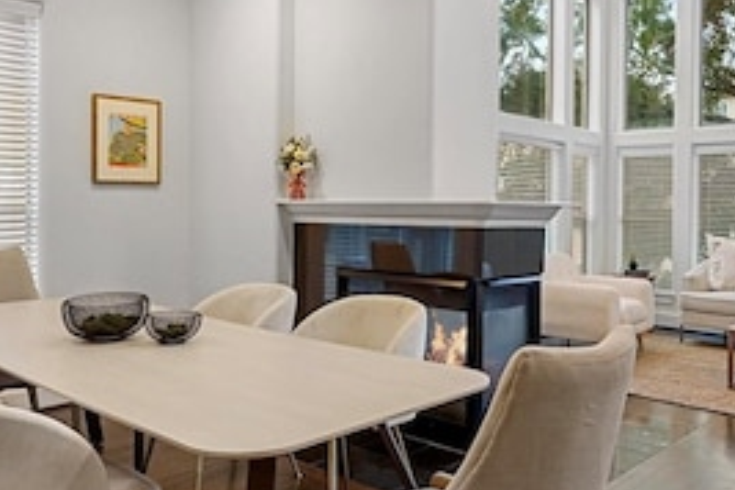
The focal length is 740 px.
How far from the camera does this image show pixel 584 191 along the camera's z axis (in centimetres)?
700

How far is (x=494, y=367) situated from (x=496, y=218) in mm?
749

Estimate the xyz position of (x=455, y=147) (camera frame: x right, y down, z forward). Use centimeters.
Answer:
(48, -53, 398)

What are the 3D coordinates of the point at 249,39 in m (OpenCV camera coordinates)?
(-0.69, -1.21, 4.36)

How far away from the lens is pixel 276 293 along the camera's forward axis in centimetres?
300

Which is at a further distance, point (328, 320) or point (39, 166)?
point (39, 166)

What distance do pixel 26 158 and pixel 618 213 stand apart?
17.2 feet

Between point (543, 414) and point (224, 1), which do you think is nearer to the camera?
point (543, 414)

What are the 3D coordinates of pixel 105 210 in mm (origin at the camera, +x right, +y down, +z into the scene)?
(-1509, -206, 4363)

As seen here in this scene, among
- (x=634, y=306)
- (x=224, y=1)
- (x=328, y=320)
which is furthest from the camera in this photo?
(x=634, y=306)

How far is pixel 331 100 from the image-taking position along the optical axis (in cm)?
416

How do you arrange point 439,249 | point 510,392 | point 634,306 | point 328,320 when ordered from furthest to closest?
point 634,306, point 439,249, point 328,320, point 510,392

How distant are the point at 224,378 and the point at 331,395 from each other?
295 millimetres

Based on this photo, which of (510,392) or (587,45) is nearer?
(510,392)

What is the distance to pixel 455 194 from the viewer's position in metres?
4.00

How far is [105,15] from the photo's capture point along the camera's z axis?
431cm

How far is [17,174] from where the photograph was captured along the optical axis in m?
4.07

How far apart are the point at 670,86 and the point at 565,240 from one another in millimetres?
1765

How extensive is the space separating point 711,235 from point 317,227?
163 inches

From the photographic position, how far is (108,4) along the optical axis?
4.32 m

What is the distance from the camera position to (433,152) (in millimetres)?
3783

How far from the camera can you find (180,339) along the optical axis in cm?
218

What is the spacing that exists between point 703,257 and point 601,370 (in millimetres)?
6029
